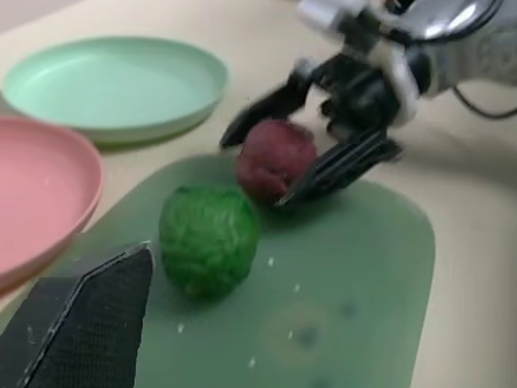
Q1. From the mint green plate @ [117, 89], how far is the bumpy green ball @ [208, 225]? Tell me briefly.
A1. approx 28.0 centimetres

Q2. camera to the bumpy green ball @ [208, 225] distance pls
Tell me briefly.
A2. The bumpy green ball @ [208, 225] sits about 27.1 centimetres away.

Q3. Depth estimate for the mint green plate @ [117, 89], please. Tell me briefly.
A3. Its depth is about 49.6 centimetres.

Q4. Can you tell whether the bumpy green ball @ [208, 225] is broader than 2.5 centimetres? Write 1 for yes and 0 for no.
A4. 1

